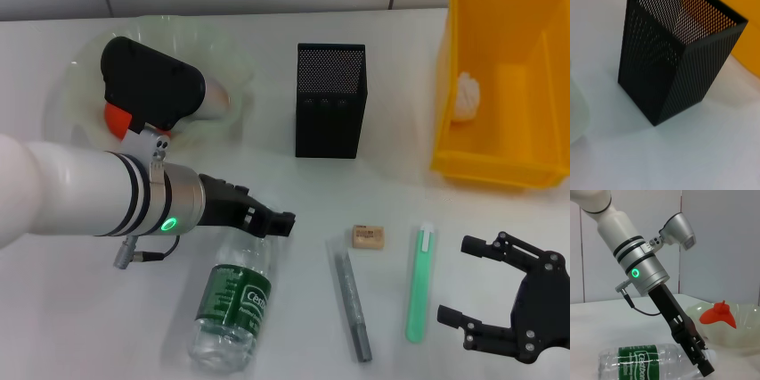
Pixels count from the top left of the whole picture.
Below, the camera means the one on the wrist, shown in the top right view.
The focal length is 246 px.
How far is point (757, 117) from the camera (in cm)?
28.0
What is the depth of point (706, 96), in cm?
28.9
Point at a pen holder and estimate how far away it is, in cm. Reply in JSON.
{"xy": [676, 56], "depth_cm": 18.1}
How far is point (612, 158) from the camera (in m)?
0.224
